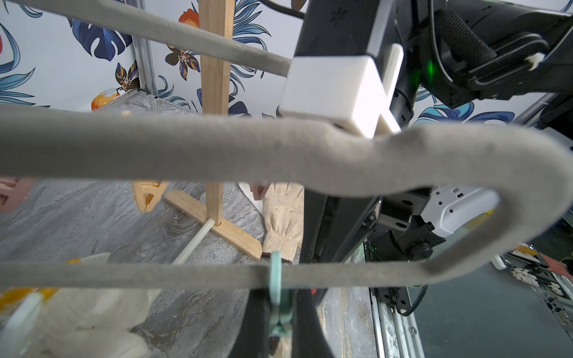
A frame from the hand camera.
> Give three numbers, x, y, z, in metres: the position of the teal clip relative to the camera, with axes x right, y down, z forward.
(0.000, 0.048, 0.080)
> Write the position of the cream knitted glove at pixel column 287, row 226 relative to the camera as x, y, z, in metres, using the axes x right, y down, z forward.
(0.011, 0.118, 0.440)
